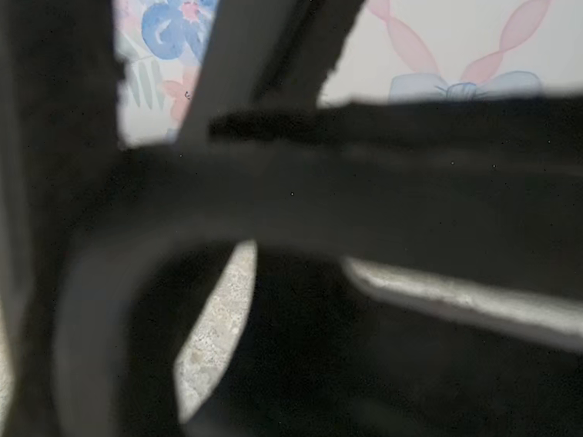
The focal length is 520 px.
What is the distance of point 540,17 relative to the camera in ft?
1.669

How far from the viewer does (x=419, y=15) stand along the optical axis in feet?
1.714

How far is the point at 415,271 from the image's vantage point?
36mm

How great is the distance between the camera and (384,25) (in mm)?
532

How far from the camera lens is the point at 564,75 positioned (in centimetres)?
52.9

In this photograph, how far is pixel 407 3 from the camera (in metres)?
0.519

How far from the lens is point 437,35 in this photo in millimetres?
529

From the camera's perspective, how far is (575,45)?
516 millimetres
